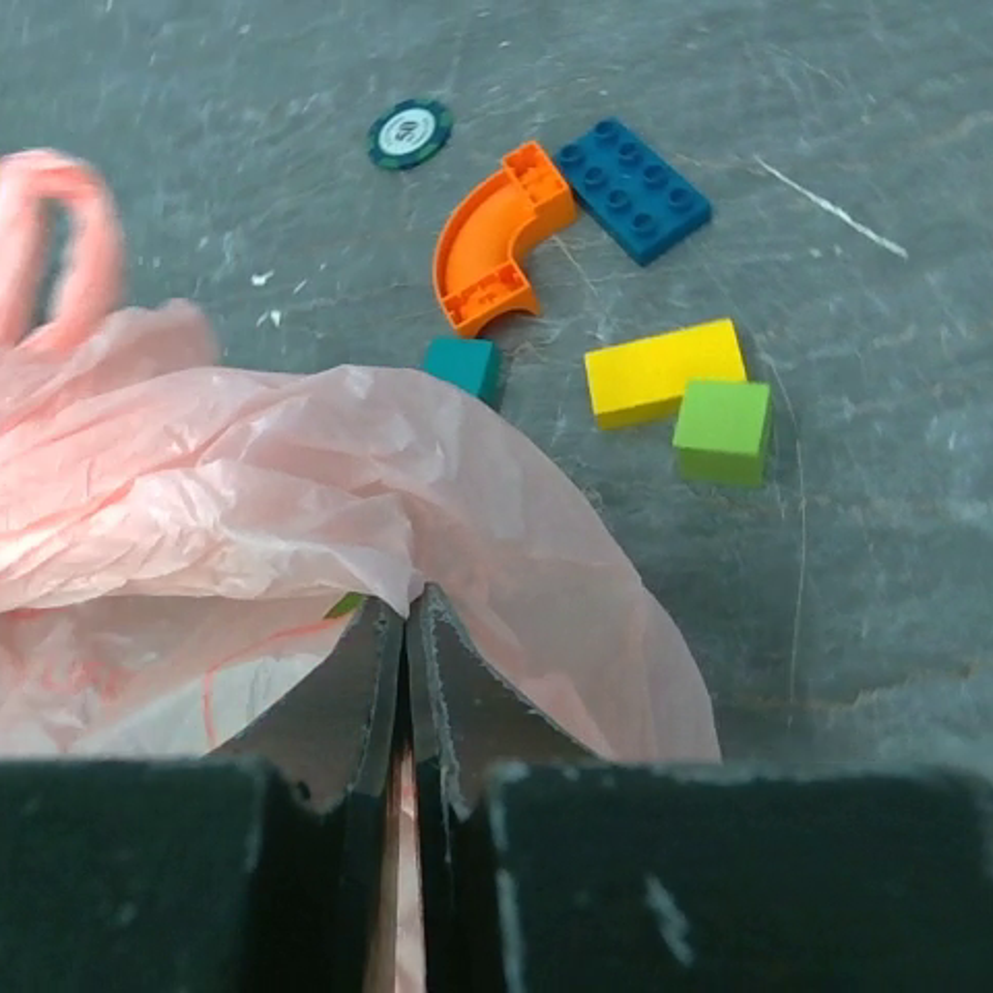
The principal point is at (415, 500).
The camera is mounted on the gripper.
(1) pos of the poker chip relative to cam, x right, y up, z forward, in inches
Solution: (-0.1, 6.4, 15.7)
